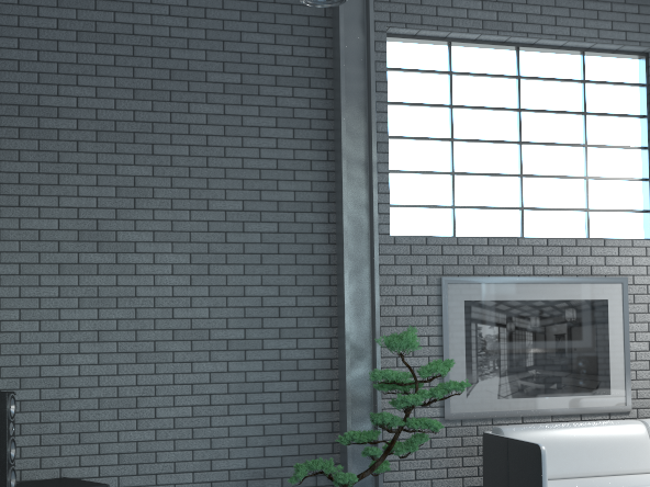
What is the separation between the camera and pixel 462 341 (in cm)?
686

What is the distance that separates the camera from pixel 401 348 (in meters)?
5.39

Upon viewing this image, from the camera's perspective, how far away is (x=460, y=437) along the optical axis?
6.80 meters

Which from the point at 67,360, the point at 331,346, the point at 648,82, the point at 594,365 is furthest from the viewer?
the point at 648,82

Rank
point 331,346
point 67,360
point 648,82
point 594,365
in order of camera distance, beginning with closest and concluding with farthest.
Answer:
1. point 67,360
2. point 331,346
3. point 594,365
4. point 648,82

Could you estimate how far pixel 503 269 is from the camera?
7.00 meters

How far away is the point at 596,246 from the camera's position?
720 cm

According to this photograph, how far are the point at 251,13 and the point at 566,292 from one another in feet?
9.80

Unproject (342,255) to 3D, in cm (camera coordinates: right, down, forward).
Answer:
(11, 8, 647)

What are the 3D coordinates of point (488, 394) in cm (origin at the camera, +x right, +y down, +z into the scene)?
(116, 108, 686)

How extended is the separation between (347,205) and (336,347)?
3.19 feet

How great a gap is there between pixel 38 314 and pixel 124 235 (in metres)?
0.73

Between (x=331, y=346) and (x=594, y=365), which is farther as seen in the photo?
(x=594, y=365)

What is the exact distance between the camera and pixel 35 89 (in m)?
6.38

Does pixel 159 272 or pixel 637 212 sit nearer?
pixel 159 272

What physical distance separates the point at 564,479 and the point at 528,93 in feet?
9.75

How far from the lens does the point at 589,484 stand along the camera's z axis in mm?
5740

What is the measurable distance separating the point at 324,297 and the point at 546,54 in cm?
262

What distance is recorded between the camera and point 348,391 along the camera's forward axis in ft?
20.8

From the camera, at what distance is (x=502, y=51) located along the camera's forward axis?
24.3ft

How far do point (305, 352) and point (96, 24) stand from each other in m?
2.55

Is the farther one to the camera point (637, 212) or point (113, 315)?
point (637, 212)

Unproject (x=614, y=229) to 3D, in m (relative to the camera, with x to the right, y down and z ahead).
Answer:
(2.24, -0.11, 7.47)
